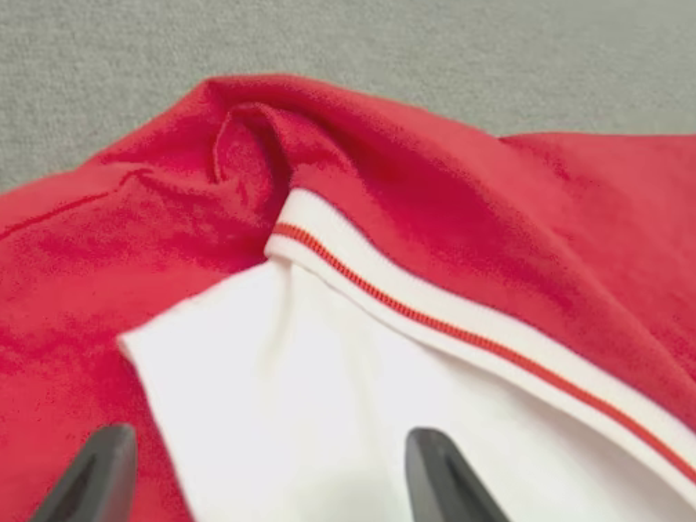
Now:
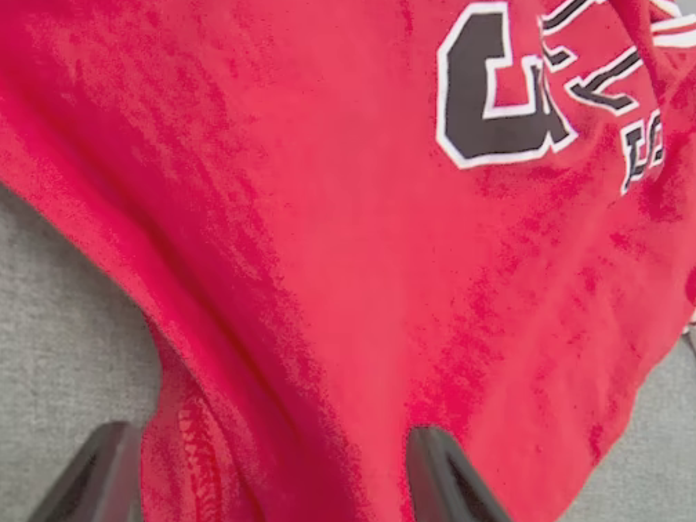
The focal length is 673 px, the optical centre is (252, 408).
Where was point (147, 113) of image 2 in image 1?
out of view
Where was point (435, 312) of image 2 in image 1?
out of view
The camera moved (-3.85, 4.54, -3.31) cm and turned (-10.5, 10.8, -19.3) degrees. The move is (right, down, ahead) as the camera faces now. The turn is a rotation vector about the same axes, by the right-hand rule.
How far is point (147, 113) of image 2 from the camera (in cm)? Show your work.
In image 1: out of view, so can't triangulate
Estimated depth: about 12.6 cm
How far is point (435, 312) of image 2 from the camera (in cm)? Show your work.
In image 1: out of view, so can't triangulate
Estimated depth: about 19.4 cm
